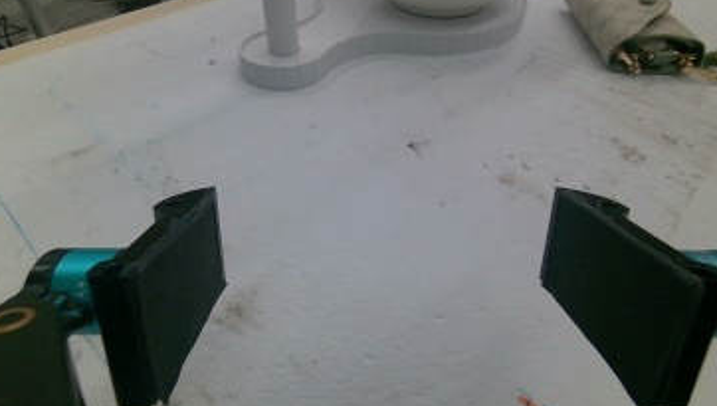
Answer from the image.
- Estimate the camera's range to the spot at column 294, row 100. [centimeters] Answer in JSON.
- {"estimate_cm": 26.1}
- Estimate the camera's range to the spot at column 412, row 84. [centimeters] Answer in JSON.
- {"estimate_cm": 27.9}
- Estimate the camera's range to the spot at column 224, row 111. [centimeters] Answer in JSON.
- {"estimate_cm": 25.1}
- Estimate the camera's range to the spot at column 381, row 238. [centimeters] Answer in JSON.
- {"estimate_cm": 18.8}
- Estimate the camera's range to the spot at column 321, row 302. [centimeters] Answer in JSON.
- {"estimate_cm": 16.4}
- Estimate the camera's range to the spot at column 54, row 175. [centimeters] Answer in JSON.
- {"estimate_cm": 20.9}
